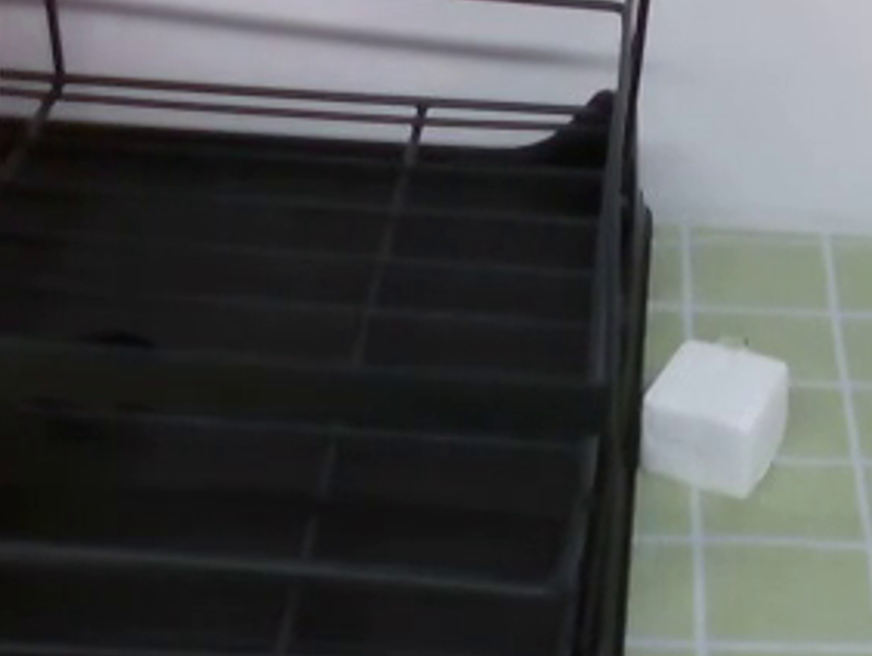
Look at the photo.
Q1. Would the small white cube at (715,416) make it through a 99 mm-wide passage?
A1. yes

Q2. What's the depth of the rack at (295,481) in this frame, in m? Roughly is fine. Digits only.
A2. 0.55

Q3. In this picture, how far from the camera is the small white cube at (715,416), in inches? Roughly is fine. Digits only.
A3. 22

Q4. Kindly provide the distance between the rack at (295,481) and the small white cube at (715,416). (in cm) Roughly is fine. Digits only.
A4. 13

